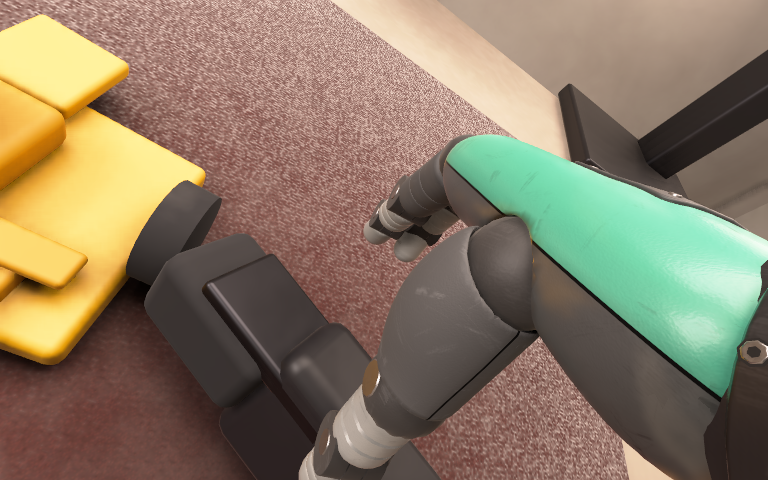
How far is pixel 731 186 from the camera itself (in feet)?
6.914

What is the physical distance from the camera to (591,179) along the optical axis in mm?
92

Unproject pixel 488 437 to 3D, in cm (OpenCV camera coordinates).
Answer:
(11.4, 21.5, 41.7)

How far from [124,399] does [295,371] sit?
0.148 metres

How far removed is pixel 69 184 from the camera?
30.0 centimetres

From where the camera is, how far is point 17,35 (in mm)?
321

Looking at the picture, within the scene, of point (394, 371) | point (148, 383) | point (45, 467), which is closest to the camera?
point (394, 371)

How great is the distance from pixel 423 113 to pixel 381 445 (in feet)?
2.145

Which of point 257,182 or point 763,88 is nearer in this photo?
point 257,182

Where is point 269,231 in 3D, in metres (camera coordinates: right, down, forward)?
(-0.121, -0.009, 0.406)

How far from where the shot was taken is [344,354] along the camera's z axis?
0.797ft

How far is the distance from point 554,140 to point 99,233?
3.320 feet

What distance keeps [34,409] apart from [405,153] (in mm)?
510

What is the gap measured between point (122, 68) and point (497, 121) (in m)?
0.734

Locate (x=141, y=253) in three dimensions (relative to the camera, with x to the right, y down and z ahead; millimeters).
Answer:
(-169, 9, 267)

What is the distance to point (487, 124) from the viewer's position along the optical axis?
825mm

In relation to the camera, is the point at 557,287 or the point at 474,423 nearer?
the point at 557,287

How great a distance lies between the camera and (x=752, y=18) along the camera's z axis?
1.569m

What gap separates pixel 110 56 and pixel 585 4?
1.911 m

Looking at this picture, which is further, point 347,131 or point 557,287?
point 347,131

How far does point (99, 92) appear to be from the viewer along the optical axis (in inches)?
13.55

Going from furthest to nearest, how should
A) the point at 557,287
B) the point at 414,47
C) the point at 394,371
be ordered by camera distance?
the point at 414,47 > the point at 394,371 > the point at 557,287

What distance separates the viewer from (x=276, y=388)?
0.750ft
